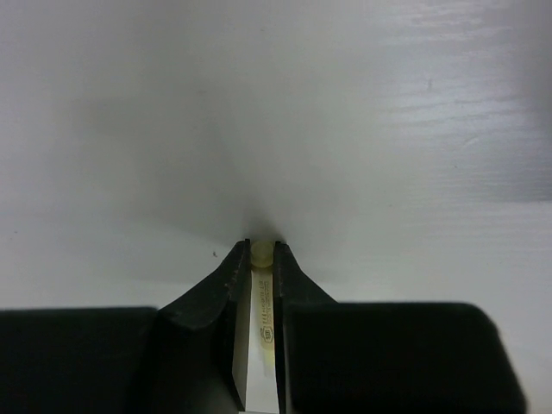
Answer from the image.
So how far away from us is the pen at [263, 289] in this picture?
158 millimeters
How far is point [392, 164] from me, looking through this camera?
114 millimeters
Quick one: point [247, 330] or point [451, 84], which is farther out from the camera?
Point [247, 330]
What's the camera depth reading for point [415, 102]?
99 millimeters
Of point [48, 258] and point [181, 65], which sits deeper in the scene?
Point [48, 258]
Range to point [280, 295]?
85 millimeters
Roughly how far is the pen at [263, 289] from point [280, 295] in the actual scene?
74 millimeters
